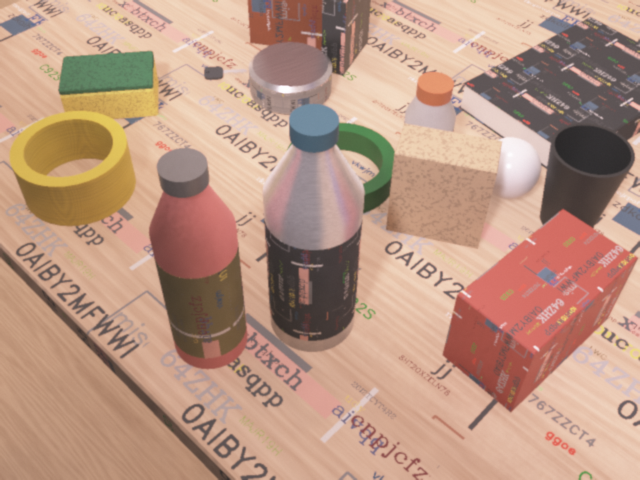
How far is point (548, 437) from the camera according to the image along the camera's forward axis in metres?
0.53

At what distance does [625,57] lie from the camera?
2.564 feet

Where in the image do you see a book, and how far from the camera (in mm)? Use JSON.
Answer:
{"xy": [561, 87], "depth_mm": 746}

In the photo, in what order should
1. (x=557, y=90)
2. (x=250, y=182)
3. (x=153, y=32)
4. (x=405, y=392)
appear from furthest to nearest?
(x=153, y=32) → (x=557, y=90) → (x=250, y=182) → (x=405, y=392)

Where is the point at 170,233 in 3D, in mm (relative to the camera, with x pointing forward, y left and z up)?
(460, 92, 4)

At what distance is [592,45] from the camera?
2.610 ft

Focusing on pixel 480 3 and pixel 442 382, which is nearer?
pixel 442 382

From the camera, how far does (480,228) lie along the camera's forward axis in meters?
0.62

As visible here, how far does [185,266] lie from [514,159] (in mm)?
317

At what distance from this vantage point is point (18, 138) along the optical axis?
0.66 m

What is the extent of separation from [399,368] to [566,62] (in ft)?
1.32

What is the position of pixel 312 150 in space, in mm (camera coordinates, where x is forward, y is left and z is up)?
(443, 4, 53)

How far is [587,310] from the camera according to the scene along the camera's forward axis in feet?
1.70

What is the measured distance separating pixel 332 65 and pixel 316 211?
37.7 cm

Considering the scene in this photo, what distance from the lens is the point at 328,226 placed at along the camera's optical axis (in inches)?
18.44

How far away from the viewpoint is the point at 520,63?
77.2 cm

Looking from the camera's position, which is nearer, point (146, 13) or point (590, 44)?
point (590, 44)

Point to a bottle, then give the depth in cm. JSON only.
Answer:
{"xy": [198, 263], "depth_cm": 46.9}

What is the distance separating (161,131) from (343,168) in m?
0.33
